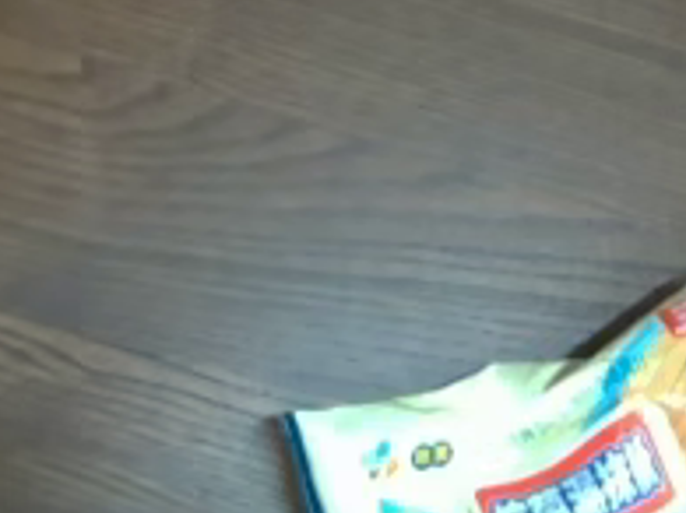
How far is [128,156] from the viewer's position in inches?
20.15

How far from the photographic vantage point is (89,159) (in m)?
0.508

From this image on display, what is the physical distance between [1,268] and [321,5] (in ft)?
0.630

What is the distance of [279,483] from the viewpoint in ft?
1.619

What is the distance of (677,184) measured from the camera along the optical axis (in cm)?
55.5

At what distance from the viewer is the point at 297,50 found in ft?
1.757

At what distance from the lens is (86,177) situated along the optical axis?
1.661 feet

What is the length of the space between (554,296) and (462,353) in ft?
0.170

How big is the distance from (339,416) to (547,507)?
9.4cm

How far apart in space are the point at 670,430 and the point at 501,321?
90mm

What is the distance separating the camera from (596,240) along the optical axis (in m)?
0.541

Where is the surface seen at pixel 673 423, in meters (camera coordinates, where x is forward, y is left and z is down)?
(0.480, -0.138, 0.070)

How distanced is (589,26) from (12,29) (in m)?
0.274

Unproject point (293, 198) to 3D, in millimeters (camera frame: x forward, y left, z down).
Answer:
(521, 23, -26)

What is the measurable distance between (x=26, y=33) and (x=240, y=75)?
0.323ft

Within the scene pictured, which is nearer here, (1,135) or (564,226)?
(1,135)

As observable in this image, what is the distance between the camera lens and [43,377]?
48.5 centimetres

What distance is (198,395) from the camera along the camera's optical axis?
1.624ft

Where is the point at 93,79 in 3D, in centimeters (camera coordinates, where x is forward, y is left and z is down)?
(51.6, 11.3, -8.0)
